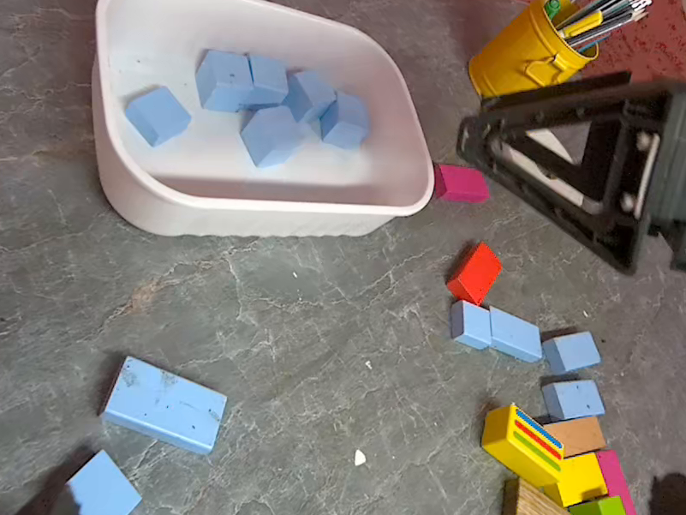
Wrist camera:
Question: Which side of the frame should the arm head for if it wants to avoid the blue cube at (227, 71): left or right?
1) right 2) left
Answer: 1

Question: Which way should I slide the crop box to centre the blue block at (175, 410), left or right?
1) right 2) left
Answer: 2

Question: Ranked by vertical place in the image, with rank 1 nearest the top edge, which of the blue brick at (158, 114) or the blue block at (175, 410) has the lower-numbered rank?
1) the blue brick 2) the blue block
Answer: 1

